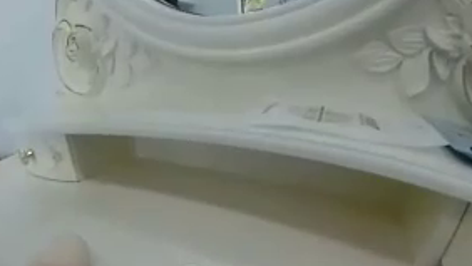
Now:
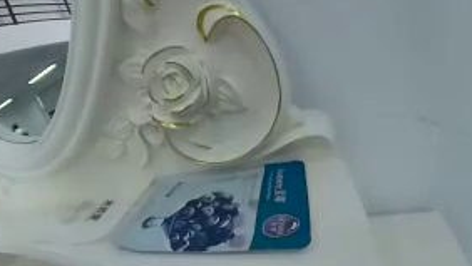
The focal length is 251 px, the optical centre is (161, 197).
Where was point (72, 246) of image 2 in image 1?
[381, 147]
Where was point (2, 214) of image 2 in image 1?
[100, 111]
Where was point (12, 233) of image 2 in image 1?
[176, 117]
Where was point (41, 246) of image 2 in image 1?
[298, 135]
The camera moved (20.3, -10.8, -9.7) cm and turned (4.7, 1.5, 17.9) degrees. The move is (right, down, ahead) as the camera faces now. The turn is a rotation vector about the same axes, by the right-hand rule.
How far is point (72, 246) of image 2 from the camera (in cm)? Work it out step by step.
In image 1: (381, 147)
Lens distortion: too large to triangulate
Depth ≈ 23.1 cm
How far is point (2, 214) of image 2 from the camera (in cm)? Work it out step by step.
In image 1: (100, 111)
Lens distortion: too large to triangulate
Depth ≈ 49.8 cm
